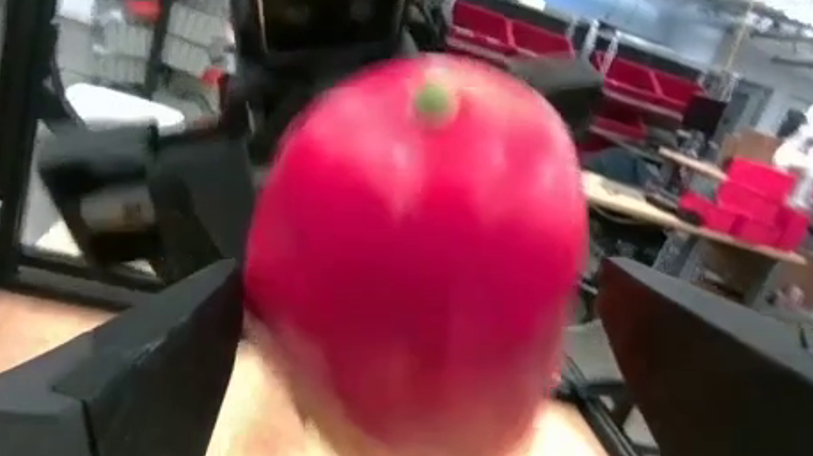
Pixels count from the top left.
Seen from the gripper's frame, the fingertips reach the fruit at (x=414, y=268) by moving zero centimetres left, two centimetres up and three centimetres back.
